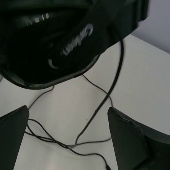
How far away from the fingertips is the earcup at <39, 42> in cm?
Approximately 7.9 cm.
